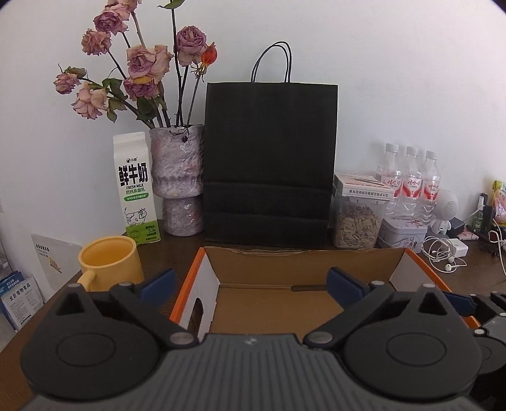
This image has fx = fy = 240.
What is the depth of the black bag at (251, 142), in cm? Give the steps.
Real size ≈ 24.7 cm
Edge pixels: (204, 140), (335, 146)
Size in pixels = √((335 − 204)² + (146 − 140)²) = 131 px
Distance = focal length × real size ÷ size in pixels = 240 × 24.7 ÷ 131 = 45.3 cm
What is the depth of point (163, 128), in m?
0.417
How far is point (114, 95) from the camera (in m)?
0.401
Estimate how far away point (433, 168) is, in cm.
45.7
